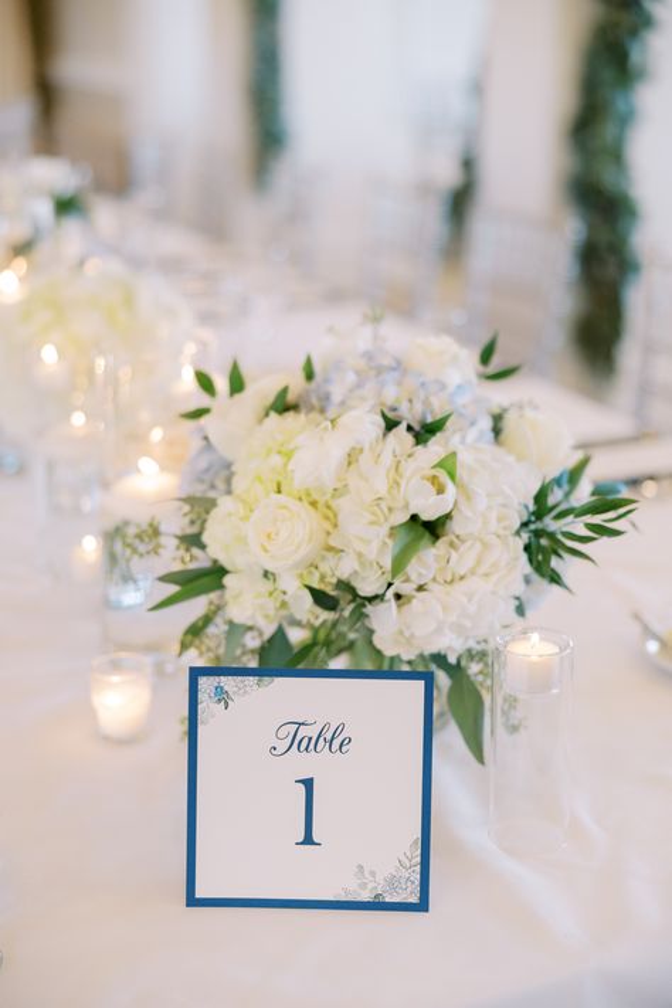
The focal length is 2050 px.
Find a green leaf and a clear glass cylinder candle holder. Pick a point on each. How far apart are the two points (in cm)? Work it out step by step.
Green leaf: at (468, 712), depth: about 134.2 cm
Clear glass cylinder candle holder: at (529, 742), depth: about 127.7 cm
Gap across the image: about 3.6 cm
Depth gap = 134.2 - 127.7 = 6.5 cm
Total distance = sqrt(gap across the image^2 + depth gap^2) = sqrt(3.6^2 + 6.5^2) = 7.4 cm
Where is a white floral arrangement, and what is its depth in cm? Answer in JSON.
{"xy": [380, 518], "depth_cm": 125.7}
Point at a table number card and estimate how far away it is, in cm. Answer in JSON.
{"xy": [309, 790], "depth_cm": 124.5}
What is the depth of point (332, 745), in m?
1.243
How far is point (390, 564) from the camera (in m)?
1.254
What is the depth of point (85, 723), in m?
1.458
